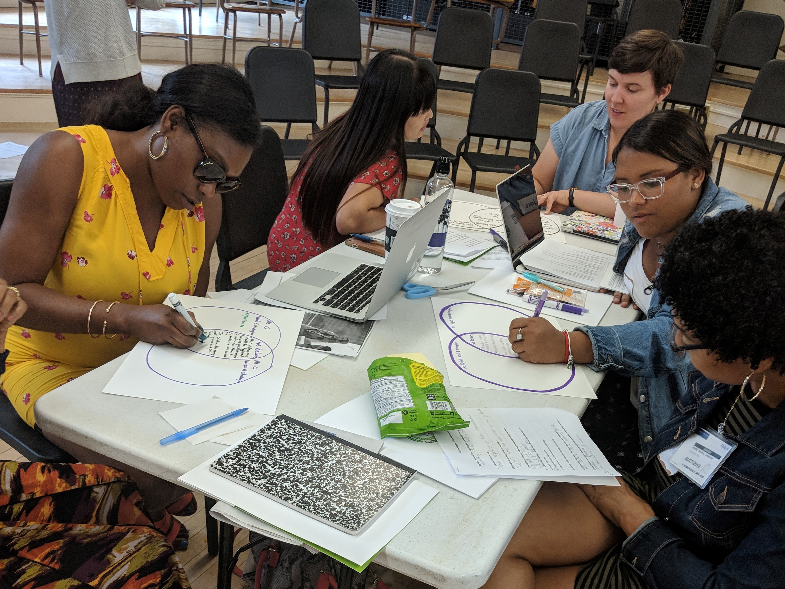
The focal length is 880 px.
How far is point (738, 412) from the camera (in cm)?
127.9
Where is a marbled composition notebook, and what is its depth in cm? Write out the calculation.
Pixel: (315, 473)
Edge pixels: (228, 450), (396, 495)
Apparent size = sqrt((396 - 228)^2 + (495 - 450)^2) = 174 px
Real size: about 21.8 cm
Distance = focal length * real size / apparent size = 880 * 21.8 / 174 = 110.3 cm
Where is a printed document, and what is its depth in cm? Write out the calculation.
Pixel: (525, 447)
Edge pixels: (436, 434), (619, 475)
Apparent size = sqrt((619 - 436)^2 + (475 - 434)^2) = 188 px
Real size: about 25.8 cm
Distance = focal length * real size / apparent size = 880 * 25.8 / 188 = 120.8 cm
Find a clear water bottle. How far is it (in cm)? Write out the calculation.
Pixel: (443, 218)
Edge pixels: (432, 273), (444, 158)
Apparent size = sqrt((444 - 432)^2 + (273 - 158)^2) = 116 px
Real size: about 23.2 cm
Distance = focal length * real size / apparent size = 880 * 23.2 / 116 = 176.0 cm
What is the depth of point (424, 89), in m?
2.014
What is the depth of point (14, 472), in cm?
120.6
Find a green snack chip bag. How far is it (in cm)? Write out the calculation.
Pixel: (411, 398)
Edge pixels: (368, 367), (458, 429)
Apparent size = sqrt((458 - 368)^2 + (429 - 367)^2) = 109 px
Real size: about 15.0 cm
Distance = focal length * real size / apparent size = 880 * 15.0 / 109 = 121.1 cm
